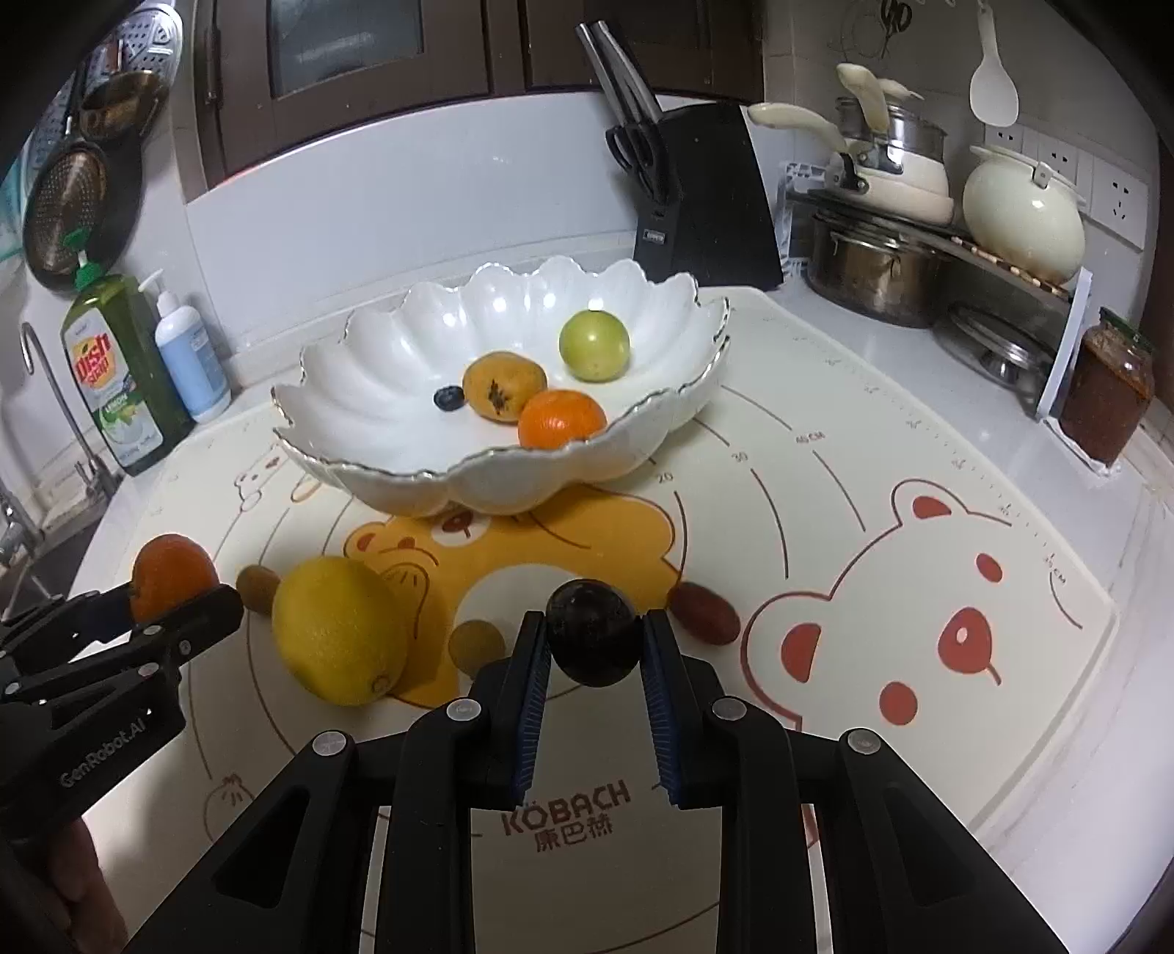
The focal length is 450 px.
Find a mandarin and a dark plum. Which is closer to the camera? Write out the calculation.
Mandarin: pixel (562, 417), depth ≈ 21.9 cm
Dark plum: pixel (590, 630), depth ≈ 10.7 cm
Comparison: 10.7 < 21.9
Closer: dark plum
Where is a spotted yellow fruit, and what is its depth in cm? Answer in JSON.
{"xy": [502, 386], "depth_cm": 24.7}
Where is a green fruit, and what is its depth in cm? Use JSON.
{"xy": [593, 344], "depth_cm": 28.1}
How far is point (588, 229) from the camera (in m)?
0.472
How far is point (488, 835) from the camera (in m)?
0.122
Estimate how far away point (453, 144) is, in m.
0.351
